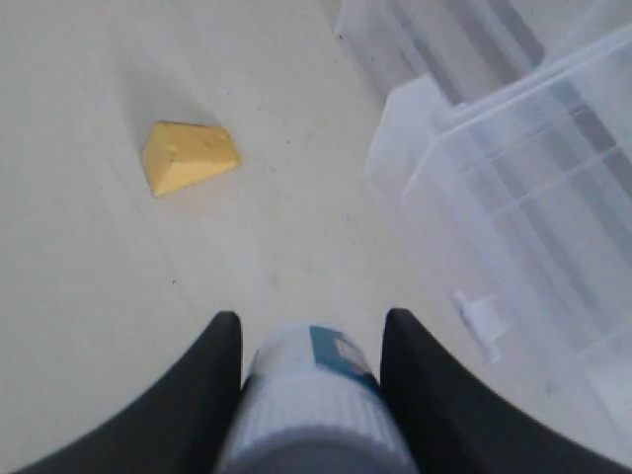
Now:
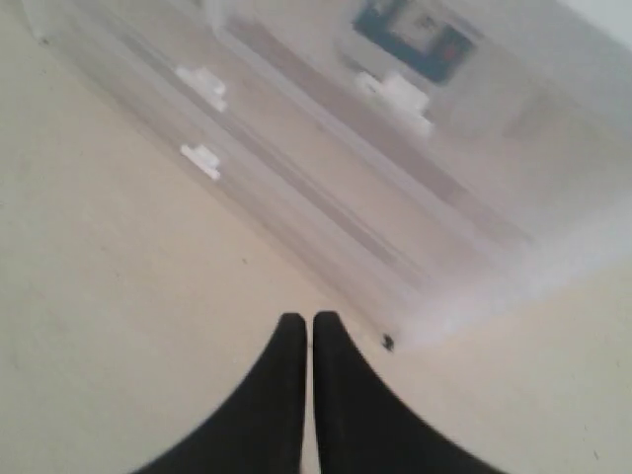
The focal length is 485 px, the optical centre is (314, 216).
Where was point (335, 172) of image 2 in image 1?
[574, 224]
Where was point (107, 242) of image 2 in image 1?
[351, 214]
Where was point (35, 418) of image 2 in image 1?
[277, 321]
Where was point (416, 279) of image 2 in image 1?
[608, 334]
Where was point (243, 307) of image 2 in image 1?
[437, 302]
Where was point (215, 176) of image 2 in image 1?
[444, 192]
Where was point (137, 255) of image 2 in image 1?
[370, 232]
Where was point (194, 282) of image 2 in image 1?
[405, 268]
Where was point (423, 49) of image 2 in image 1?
out of view
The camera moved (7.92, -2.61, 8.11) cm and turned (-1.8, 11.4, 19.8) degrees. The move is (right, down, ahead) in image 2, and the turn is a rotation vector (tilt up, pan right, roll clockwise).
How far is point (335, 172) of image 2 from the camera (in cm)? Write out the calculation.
In image 1: (574, 224)
Lens distortion: small
Without the rotation = (574, 224) rotated by (1.8, -11.4, -19.8) degrees = (449, 143)
Disparity in x = 449 - 335 = 114 px
Pixels from centre = 449 - 314 = 135 px
Depth = (focal length * move right - pixels from centre * move ahead) / disparity = (485 * 7.92 - 135 * 8.11) / 114 = (3841.2 - 1094.85) / 114 = 2746.35 / 114 = 24.1 cm
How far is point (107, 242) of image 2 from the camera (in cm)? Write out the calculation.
In image 1: (351, 214)
Lens distortion: small
Without the rotation = (351, 214) rotated by (1.8, -11.4, -19.8) degrees = (251, 203)
Disparity in x = 251 - 107 = 144 px
Pixels from centre = 251 - 314 = -63 px
Depth = (focal length * move right - pixels from centre * move ahead) / disparity = (485 * 7.92 - (-63) * 8.11) / 144 = (3841.2 - (-510.93)) / 144 = 4352.13 / 144 = 30.2 cm
